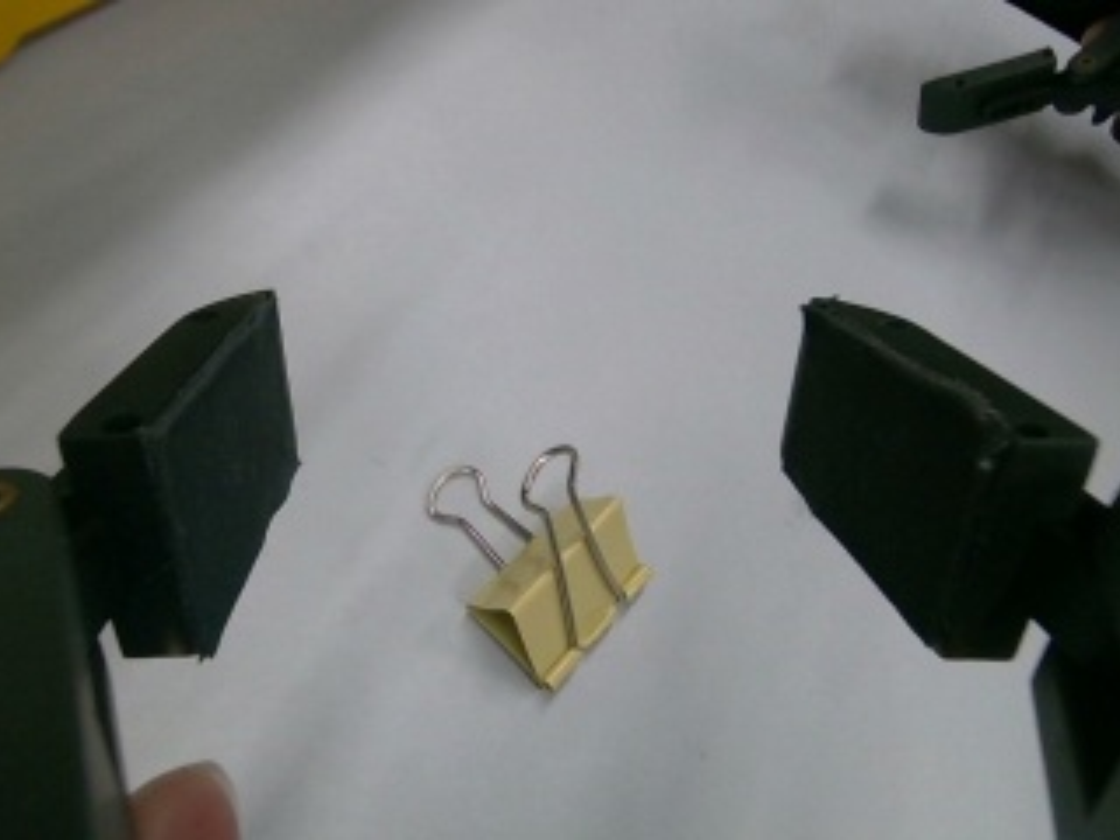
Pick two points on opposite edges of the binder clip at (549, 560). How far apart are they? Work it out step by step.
Real size ≈ 5.6 cm
Endpoints: (460, 467), (609, 624)
Apparent size = sqrt((609 - 460)^2 + (624 - 467)^2) = 216 px
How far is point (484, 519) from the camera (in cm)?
19.8
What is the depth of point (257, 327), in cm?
9.9
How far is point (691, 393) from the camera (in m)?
0.236
